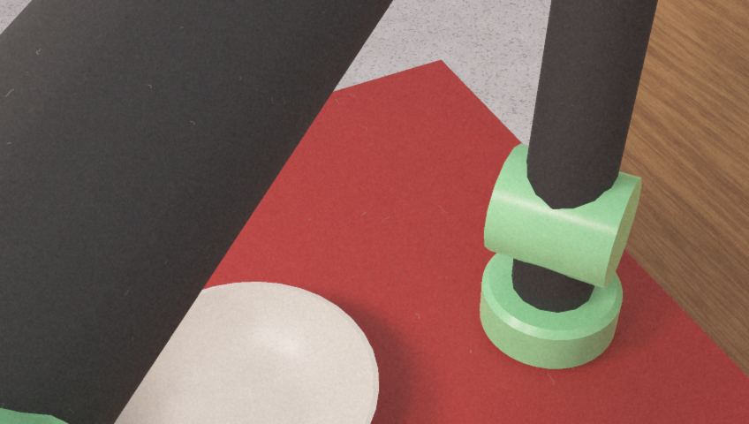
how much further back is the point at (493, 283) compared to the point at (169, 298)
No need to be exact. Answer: Roughly 435 mm farther from the camera.
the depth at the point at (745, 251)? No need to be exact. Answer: About 841 mm from the camera.
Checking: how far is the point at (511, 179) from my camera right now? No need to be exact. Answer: The camera is 516 mm from the point at (511, 179).
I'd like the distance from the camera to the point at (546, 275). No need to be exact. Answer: Close to 536 mm.
